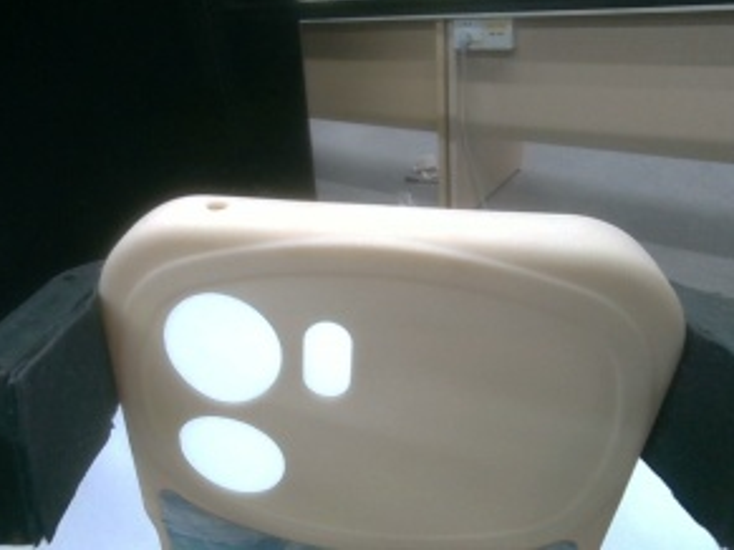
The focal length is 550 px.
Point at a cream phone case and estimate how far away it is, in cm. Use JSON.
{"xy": [389, 372], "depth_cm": 7.9}
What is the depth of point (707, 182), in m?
1.94
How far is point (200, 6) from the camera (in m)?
1.39
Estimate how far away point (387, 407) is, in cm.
8.1
